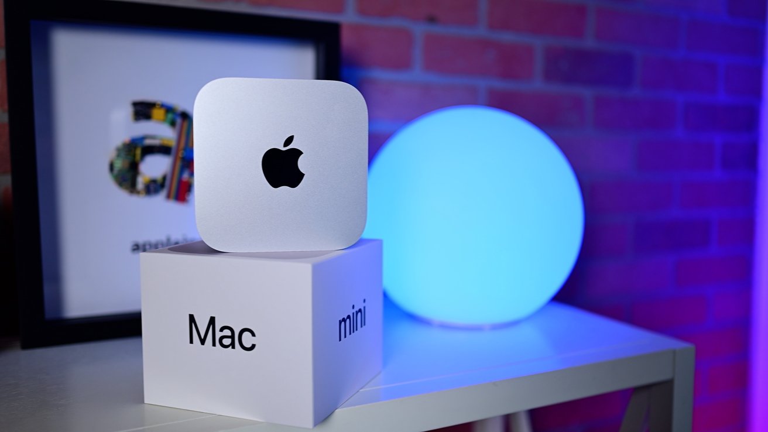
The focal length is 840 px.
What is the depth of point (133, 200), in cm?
81.5
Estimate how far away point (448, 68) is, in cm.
100.8
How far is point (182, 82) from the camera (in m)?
0.83
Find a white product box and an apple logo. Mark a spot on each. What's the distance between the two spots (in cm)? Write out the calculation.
White product box: pixel (260, 330), depth ≈ 60.5 cm
Apple logo: pixel (283, 166), depth ≈ 63.6 cm
Difference in the image plane ≈ 12.0 cm
Depth difference = 63.6 - 60.5 = 3.1 cm
Distance = √(difference in the image plane² + depth difference²) = √(12.0² + 3.1²) = 12.4 cm
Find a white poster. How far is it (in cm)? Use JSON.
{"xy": [125, 148], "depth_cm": 80.9}
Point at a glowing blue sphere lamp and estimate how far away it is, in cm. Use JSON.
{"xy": [474, 216], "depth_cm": 73.4}
